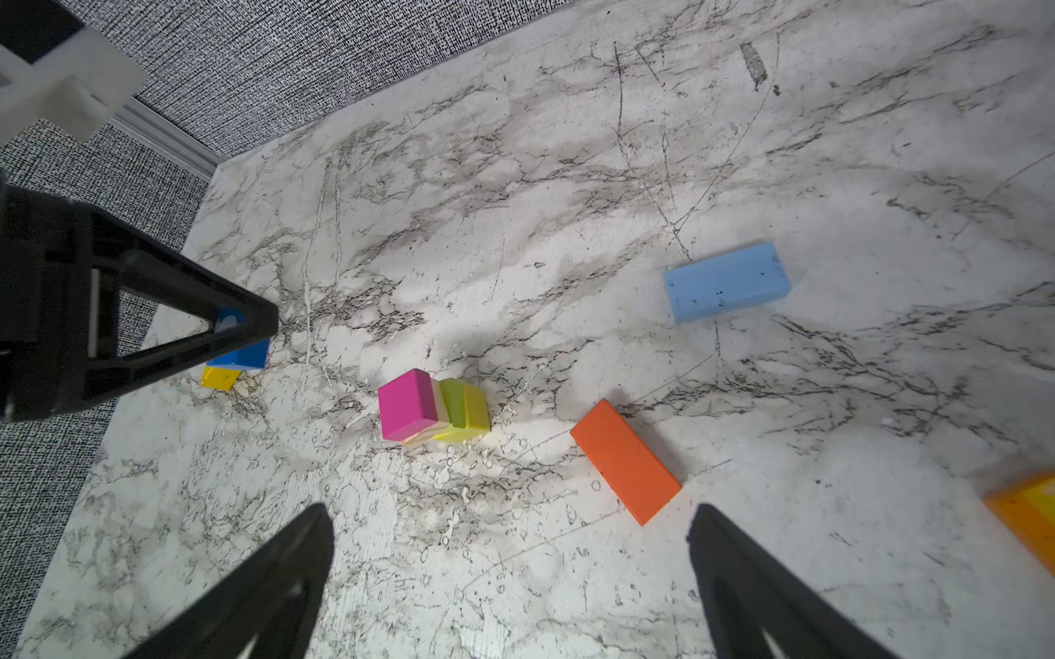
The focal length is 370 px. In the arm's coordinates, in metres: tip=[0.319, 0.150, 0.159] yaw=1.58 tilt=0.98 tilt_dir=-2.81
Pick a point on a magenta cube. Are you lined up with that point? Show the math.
Magenta cube: at (412, 406)
Going straight down, the gripper lands at: (618, 512)
Gap right in the picture ≈ -0.094 m
Gap up in the picture ≈ 0.053 m
Picture right, in the arm's axes = (cos(yaw), sin(yaw)) = (cos(1.58), sin(1.58)) = (-0.009, 1.000)
Picture up, in the arm's axes = (-sin(yaw), cos(yaw)) = (-1.000, -0.009)
Move = gap right · picture right + gap up · picture up = -0.094 · (-0.009, 1.000) + 0.053 · (-1.000, -0.009) = (-0.052, -0.094) m
Goal = tip + move = (0.319, 0.150) + (-0.052, -0.094) = (0.267, 0.056) m
Length of the move = √((-0.052)² + (-0.094)²) = 0.107 m
Lined up (within 0.02 m)? 0.107 ≥ 0.02, so no
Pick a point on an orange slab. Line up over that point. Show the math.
Orange slab: at (646, 486)
Going straight down, the gripper lands at: (618, 512)
Gap right in the picture ≈ 0.019 m
Gap up in the picture ≈ 0.012 m
Picture right, in the arm's axes = (cos(yaw), sin(yaw)) = (cos(1.58), sin(1.58)) = (-0.009, 1.000)
Picture up, in the arm's axes = (-sin(yaw), cos(yaw)) = (-1.000, -0.009)
Move = gap right · picture right + gap up · picture up = 0.019 · (-0.009, 1.000) + 0.012 · (-1.000, -0.009) = (-0.012, 0.019) m
Goal = tip + move = (0.319, 0.150) + (-0.012, 0.019) = (0.307, 0.169) m
Length of the move = √((-0.012)² + 0.019²) = 0.022 m
Lined up to begin with (within 0.02 m)? 0.022 ≥ 0.02, so no
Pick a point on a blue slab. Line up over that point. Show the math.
Blue slab: at (738, 280)
Going straight down, the gripper lands at: (618, 512)
Gap right in the picture ≈ 0.086 m
Gap up in the picture ≈ 0.112 m
Picture right, in the arm's axes = (cos(yaw), sin(yaw)) = (cos(1.58), sin(1.58)) = (-0.009, 1.000)
Picture up, in the arm's axes = (-sin(yaw), cos(yaw)) = (-1.000, -0.009)
Move = gap right · picture right + gap up · picture up = 0.086 · (-0.009, 1.000) + 0.112 · (-1.000, -0.009) = (-0.113, 0.085) m
Goal = tip + move = (0.319, 0.150) + (-0.113, 0.085) = (0.206, 0.235) m
Length of the move = √((-0.113)² + 0.085²) = 0.141 m
Lined up to begin with (within 0.02 m)? 0.141 ≥ 0.02, so no
